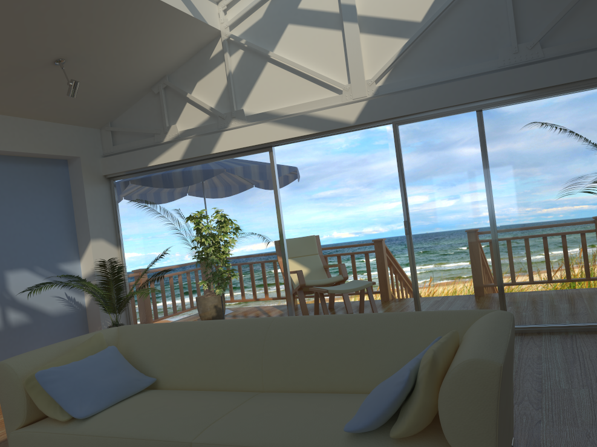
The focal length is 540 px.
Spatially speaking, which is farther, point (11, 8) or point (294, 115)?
point (294, 115)

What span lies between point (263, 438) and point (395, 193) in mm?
9823

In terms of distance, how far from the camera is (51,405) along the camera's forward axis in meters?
2.59

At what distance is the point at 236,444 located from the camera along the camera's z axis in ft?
6.80

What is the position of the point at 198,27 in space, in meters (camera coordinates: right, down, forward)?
(-0.99, -1.96, 5.37)

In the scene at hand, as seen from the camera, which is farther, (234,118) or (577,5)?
(234,118)

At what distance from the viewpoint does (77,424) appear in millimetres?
2488

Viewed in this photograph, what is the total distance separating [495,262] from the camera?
4601 mm

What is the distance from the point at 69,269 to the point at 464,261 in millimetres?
4197

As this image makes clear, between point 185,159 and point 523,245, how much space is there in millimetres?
3502

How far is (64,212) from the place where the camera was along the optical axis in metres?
6.00

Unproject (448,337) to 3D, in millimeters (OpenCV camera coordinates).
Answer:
(582, 444, 2072)

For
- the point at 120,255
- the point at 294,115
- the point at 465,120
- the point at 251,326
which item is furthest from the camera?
the point at 120,255

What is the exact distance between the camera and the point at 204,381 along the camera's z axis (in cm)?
287

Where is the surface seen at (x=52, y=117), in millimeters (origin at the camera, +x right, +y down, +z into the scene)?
(-2578, -1114, 5662)

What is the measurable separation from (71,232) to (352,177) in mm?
6860

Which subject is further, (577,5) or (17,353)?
(17,353)

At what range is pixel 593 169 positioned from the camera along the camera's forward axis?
426cm

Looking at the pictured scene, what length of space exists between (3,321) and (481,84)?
492 cm

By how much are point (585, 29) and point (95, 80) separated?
4.47 meters

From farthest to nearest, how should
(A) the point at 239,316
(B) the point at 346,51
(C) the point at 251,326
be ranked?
1. (A) the point at 239,316
2. (B) the point at 346,51
3. (C) the point at 251,326

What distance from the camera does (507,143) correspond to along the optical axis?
4515mm

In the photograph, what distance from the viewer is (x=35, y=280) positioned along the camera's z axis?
5572mm
